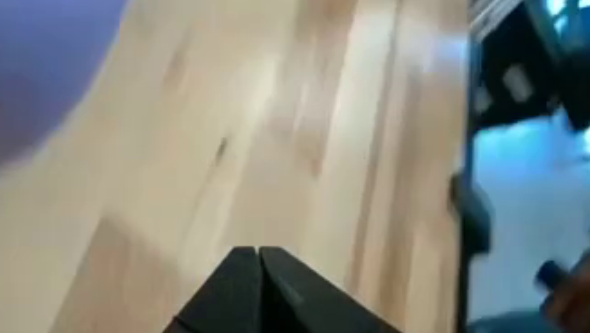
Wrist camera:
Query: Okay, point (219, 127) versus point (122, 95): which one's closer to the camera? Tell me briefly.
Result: Measured from the camera, the closer of point (219, 127) and point (122, 95) is point (122, 95).
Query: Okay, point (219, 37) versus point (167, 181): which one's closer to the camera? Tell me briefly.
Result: Measured from the camera, the closer of point (219, 37) and point (167, 181) is point (167, 181).
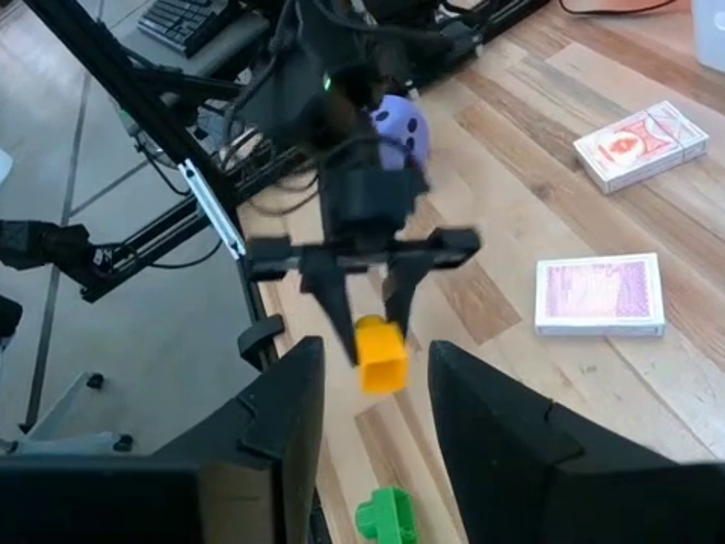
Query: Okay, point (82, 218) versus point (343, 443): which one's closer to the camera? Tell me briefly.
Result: Measured from the camera, the closer of point (82, 218) and point (343, 443) is point (343, 443).
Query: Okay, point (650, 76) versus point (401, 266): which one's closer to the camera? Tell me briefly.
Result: Measured from the camera, the closer of point (650, 76) and point (401, 266) is point (401, 266).
